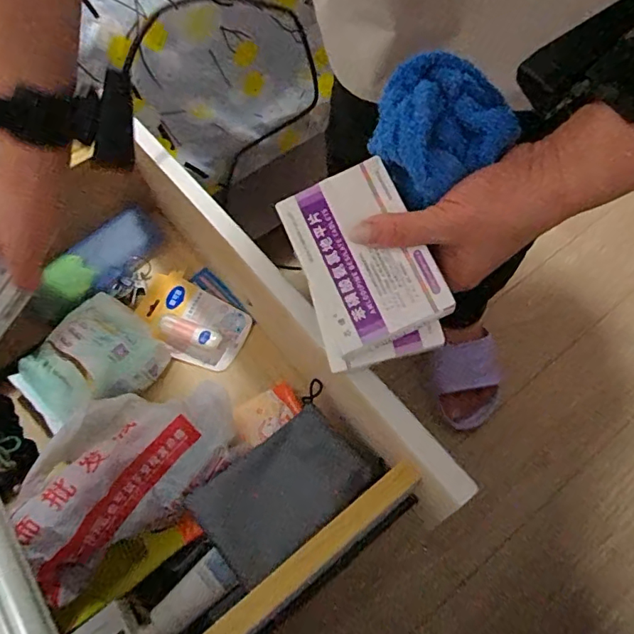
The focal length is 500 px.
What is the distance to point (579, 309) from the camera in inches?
32.08

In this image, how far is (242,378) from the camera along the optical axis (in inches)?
18.46

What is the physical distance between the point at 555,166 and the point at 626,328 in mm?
667

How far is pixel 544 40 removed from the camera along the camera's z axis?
15.71 inches

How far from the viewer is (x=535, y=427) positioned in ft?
2.395

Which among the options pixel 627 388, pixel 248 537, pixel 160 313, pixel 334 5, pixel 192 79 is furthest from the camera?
pixel 627 388

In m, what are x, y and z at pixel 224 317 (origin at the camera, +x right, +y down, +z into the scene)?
(-0.090, 0.000, 0.488)

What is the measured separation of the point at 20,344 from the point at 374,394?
355 millimetres

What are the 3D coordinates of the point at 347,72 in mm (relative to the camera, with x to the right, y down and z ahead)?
(26, -212, 432)

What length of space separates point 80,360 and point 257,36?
41.7 cm

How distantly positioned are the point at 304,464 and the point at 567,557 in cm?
47.5

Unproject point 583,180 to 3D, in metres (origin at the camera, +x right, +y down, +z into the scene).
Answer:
(0.133, -0.068, 0.248)

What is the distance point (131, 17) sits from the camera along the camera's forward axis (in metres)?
0.494

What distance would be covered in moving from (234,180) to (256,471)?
45.0 centimetres

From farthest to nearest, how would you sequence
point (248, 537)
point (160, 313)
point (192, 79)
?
point (192, 79) > point (160, 313) > point (248, 537)

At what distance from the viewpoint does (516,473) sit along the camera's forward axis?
704mm

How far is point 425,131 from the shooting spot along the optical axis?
27.7 cm

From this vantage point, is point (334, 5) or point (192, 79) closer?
point (334, 5)

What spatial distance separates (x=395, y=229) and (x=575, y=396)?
0.590 m

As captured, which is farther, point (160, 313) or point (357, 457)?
point (160, 313)

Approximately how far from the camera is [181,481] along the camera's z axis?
362 mm

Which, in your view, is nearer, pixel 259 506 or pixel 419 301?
pixel 419 301

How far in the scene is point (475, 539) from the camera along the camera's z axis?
661mm
